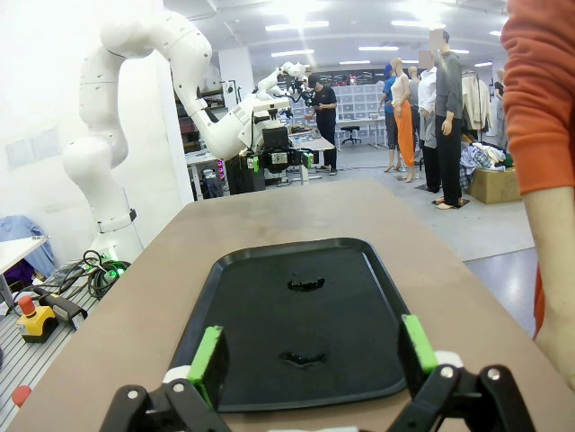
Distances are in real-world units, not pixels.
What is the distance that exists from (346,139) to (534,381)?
5.974 metres

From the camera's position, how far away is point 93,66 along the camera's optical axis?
0.669 meters

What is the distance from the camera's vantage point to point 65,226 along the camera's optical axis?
6.642 feet

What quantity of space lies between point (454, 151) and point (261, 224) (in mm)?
2806

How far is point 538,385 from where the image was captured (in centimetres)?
19.3

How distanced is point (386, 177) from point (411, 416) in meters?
4.534

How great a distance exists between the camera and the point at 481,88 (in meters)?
3.573

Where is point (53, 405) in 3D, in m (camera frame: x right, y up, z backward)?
(-0.250, -0.196, -0.256)

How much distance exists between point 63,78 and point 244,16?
3259 millimetres

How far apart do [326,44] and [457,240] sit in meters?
4.392

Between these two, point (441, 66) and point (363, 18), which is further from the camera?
point (363, 18)

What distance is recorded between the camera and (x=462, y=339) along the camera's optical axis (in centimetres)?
27.9

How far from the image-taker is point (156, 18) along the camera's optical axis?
0.635 meters

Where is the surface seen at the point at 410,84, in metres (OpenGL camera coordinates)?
(1.666, 1.844, -3.759)

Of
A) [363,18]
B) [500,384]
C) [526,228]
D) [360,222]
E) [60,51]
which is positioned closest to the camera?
[500,384]

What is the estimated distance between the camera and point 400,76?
368.8 centimetres

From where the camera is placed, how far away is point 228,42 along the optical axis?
16.236ft

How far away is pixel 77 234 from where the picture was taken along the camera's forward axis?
2.058 m

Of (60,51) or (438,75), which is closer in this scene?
(60,51)

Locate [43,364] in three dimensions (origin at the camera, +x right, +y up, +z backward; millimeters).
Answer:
(-473, -273, -487)

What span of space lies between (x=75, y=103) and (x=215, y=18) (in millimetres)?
3120

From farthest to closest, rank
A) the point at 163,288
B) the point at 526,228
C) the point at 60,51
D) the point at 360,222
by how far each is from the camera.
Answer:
the point at 526,228 > the point at 60,51 > the point at 360,222 > the point at 163,288

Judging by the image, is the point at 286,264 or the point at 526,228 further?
the point at 526,228
